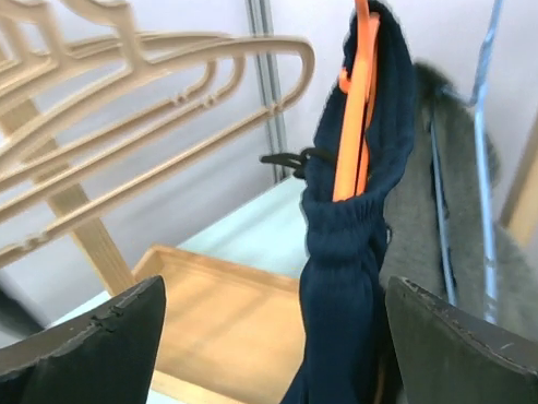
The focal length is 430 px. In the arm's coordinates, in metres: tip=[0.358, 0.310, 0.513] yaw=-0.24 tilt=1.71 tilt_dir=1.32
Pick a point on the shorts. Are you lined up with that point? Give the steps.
Shorts: at (345, 322)
Spot straight below the gripper: below the image
Error right in the image ≈ 0.029 m
Error up in the image ≈ 0.035 m
Image right, in the arm's axes = (cos(yaw), sin(yaw)) = (cos(-0.24), sin(-0.24)) = (0.971, -0.238)
Image up, in the arm's axes = (-sin(yaw), cos(yaw)) = (0.238, 0.971)
Move = error right · image right + error up · image up = 0.029 · (0.971, -0.238) + 0.035 · (0.238, 0.971) = (0.036, 0.027) m
New position = tip + move = (0.358, 0.310) + (0.036, 0.027) = (0.394, 0.337) m
Distance to move = √(0.036² + 0.027²) = 0.045 m
Lined up (within 0.02 m)? 0.045 ≥ 0.02, so no
